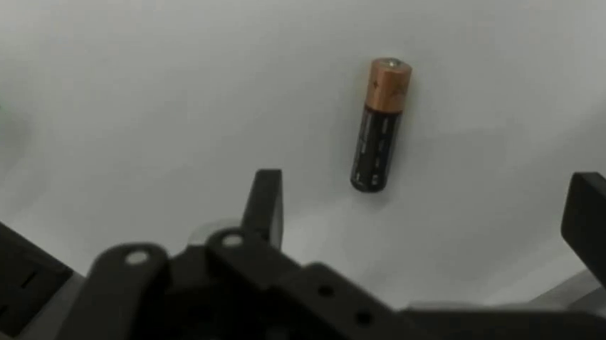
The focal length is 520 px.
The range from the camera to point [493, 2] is 16.9cm.
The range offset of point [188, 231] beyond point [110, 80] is 3.1cm.
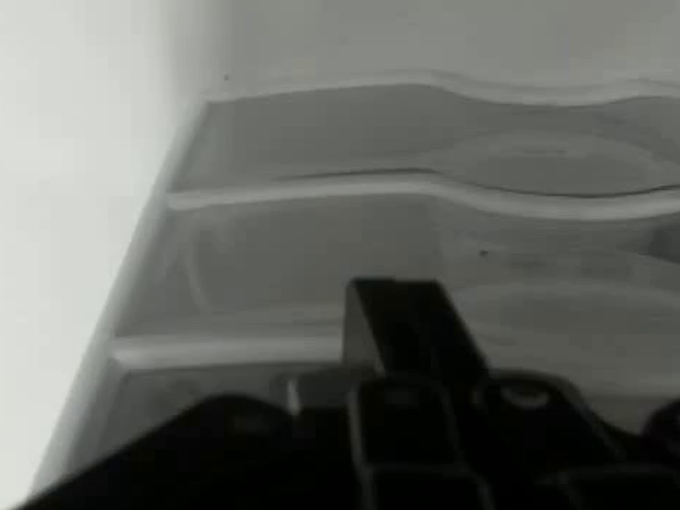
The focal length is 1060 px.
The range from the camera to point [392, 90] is 27.8cm.
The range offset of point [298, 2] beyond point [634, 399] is 8.9cm.
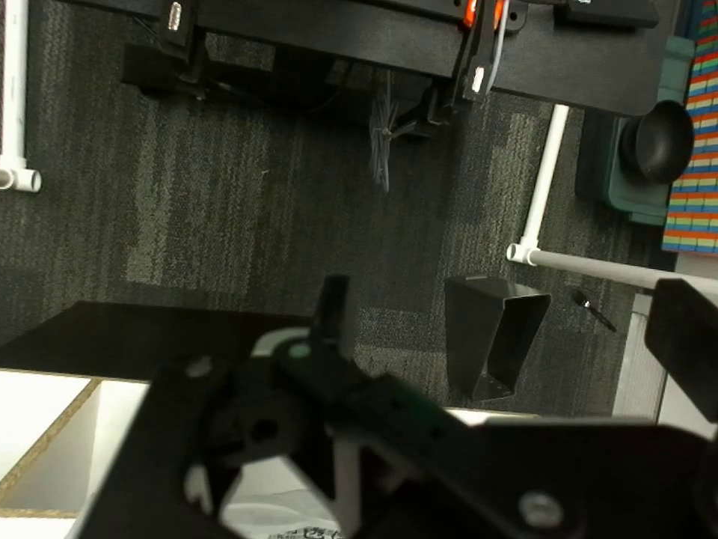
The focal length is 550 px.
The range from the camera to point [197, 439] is 8.9cm.
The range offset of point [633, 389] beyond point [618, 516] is 132.8cm.
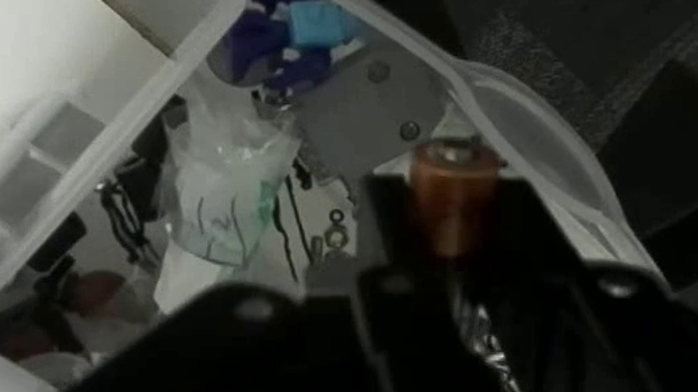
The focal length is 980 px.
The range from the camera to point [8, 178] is 30.5cm.
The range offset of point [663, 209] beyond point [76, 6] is 69.0cm.
